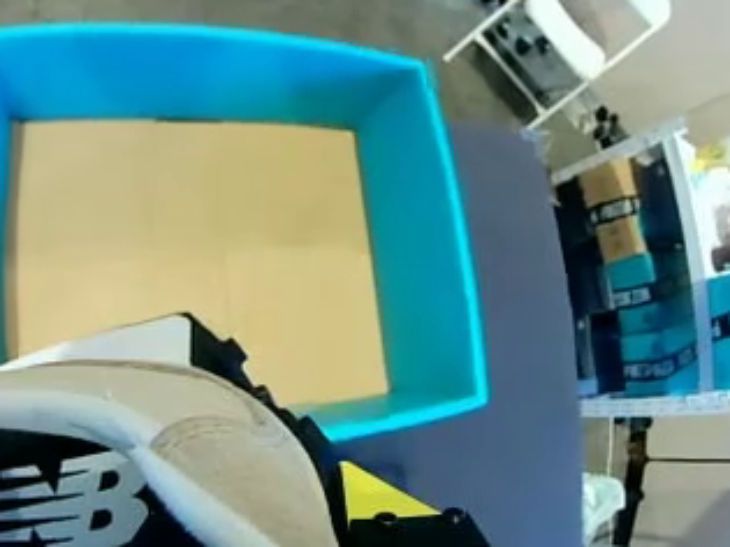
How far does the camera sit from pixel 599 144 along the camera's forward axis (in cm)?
225.2

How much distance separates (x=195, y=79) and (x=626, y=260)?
51.89 inches

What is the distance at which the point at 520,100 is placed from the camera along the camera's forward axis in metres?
1.975

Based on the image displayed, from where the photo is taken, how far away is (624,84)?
80.91 inches

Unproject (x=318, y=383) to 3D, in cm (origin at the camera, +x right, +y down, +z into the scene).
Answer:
(-4.2, 10.2, 44.5)

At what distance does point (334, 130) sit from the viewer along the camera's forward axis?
51.1cm

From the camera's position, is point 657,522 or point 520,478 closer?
point 520,478

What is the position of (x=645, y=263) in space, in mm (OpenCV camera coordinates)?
(819, -35, 1254)

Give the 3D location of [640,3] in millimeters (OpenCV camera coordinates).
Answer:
(1105, -1044, 1471)

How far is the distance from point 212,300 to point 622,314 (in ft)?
4.284

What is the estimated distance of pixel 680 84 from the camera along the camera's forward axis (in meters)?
1.898

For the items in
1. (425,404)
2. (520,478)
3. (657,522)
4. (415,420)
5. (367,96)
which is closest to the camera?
(415,420)

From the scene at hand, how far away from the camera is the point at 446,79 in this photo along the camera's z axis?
1.770m

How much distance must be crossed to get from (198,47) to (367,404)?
1.075 feet

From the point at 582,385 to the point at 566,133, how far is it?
1228mm

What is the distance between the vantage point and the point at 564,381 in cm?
61.5

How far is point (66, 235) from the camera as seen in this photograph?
36.1 cm

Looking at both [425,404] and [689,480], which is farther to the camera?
[689,480]

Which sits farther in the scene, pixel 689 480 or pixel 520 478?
pixel 689 480

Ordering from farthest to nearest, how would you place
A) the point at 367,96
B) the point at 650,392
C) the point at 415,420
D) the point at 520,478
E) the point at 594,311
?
the point at 594,311
the point at 650,392
the point at 520,478
the point at 367,96
the point at 415,420

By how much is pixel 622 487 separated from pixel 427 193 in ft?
6.104

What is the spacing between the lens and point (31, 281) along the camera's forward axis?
1.112ft

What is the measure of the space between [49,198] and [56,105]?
0.275ft
